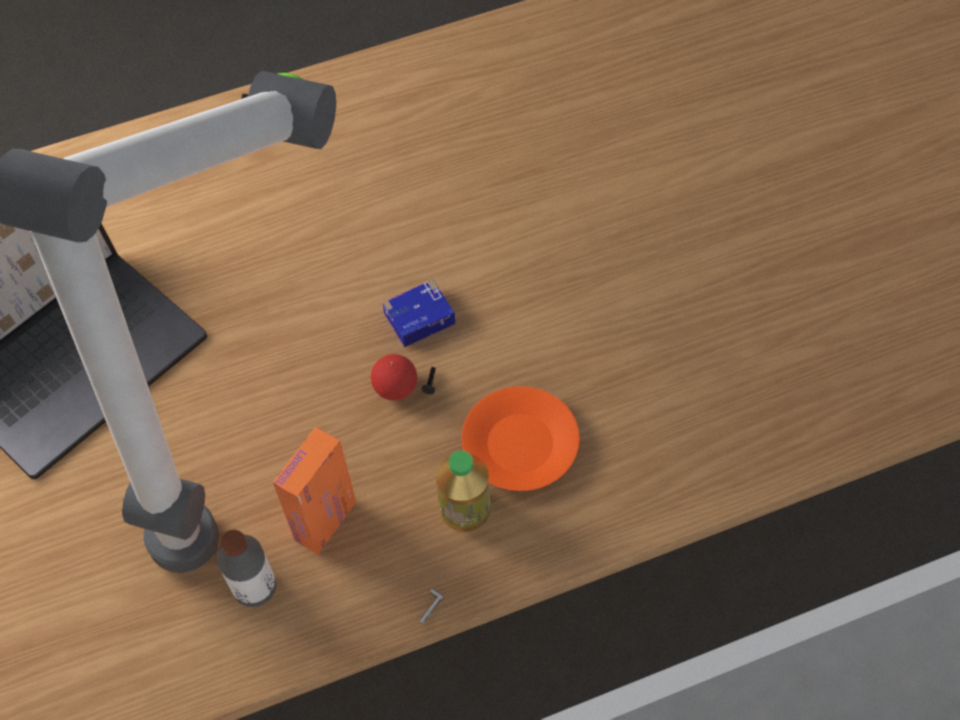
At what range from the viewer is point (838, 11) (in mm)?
2216

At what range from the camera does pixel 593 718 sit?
1032 mm

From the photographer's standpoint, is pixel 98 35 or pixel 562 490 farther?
pixel 98 35

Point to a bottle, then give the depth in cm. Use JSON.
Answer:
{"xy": [246, 569], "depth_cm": 160.7}

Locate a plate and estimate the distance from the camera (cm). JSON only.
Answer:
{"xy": [522, 437], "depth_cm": 181.0}

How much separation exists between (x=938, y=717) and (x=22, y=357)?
1345mm

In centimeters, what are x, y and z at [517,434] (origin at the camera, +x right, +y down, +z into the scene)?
(5.2, 10.3, 181.3)

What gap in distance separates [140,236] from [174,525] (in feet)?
1.901

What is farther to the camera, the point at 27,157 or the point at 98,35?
the point at 98,35

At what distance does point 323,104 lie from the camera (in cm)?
142.5

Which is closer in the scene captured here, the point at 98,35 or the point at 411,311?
the point at 411,311

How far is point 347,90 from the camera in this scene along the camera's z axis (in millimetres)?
2156

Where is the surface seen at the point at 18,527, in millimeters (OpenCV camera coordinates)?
(-622, 226, 1766)

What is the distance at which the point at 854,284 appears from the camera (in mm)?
1930

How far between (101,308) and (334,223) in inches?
29.18

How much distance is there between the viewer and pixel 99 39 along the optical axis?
10.145ft

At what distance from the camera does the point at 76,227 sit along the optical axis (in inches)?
46.87

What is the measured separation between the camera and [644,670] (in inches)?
89.40

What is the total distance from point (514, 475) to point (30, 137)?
67.06 inches
